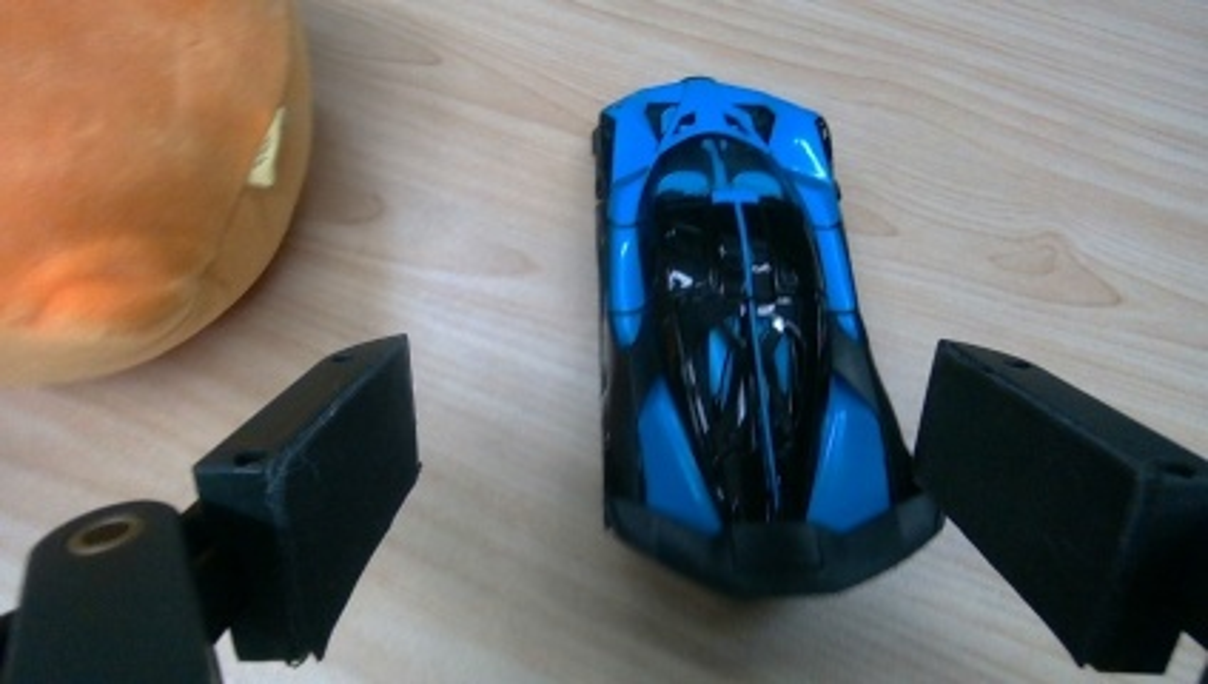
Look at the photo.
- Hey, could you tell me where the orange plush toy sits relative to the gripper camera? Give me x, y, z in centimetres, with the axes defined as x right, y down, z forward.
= (-8.8, -5.0, 12.2)
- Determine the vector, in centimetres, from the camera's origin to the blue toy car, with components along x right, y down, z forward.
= (3.2, 3.1, 12.6)
